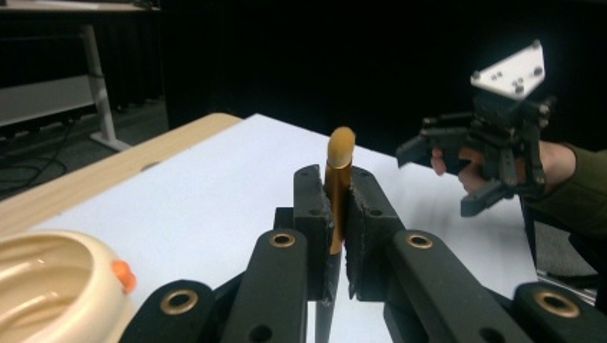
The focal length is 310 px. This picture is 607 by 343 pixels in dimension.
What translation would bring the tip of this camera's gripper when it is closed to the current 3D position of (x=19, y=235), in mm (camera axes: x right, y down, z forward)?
(-185, 32, 77)

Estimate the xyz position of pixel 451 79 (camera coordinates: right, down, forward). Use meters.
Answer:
(0.547, -0.342, 1.143)

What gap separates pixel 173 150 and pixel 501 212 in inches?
20.75

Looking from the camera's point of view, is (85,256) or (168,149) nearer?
(85,256)

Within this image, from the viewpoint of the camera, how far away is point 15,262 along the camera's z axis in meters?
0.196

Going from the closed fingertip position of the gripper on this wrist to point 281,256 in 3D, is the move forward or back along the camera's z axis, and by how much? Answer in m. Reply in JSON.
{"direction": "back", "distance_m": 0.048}

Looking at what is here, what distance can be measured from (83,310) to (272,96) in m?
1.426

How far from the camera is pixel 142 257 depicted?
30.9 cm

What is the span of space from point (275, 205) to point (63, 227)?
0.233m

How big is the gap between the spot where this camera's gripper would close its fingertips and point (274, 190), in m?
0.323

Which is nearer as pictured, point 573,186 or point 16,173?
point 573,186

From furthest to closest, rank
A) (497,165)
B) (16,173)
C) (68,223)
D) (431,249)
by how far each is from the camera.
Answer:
1. (16,173)
2. (68,223)
3. (497,165)
4. (431,249)

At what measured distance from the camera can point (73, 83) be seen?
1523 millimetres

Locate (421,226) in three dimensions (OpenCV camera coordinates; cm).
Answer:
(15.4, 7.2, 40.5)

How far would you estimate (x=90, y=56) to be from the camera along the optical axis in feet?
4.874

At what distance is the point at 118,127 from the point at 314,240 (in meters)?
2.206

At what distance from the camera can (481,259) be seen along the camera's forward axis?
0.367 m

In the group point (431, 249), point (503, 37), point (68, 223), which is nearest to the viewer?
point (431, 249)

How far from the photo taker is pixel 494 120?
31.4cm

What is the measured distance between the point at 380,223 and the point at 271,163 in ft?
1.380

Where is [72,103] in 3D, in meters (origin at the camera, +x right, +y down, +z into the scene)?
(-1.166, -0.344, 1.552)

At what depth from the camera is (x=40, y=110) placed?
4.754ft

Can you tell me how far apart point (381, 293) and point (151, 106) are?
2517 millimetres

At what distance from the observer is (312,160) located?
0.517 m

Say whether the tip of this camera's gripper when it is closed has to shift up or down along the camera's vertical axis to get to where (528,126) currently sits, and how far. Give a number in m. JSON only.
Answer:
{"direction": "up", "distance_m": 0.052}

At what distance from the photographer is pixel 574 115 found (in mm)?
1004
